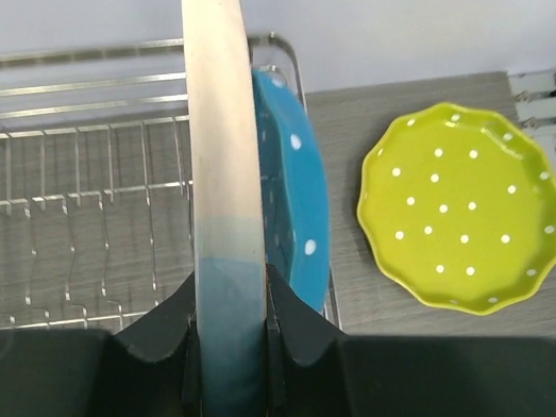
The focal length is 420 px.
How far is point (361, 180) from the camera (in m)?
0.377
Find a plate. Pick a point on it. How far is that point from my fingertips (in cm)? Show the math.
Where the fingertips would meet: pixel (238, 273), depth ≈ 14.9 cm
Plate: pixel (462, 202), depth ≈ 39.1 cm
Ahead = object depth − fingertip depth = 39.1 − 14.9 = 24.2 cm
Right of the fingertips ≈ 20.8 cm
Down from the fingertips ≈ -3.7 cm
Distance = √(ahead² + right² + down²) = √(24.2² + 20.8² + (-3.7)²) = 32.1 cm
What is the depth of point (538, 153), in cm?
38.6
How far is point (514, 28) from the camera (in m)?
0.354
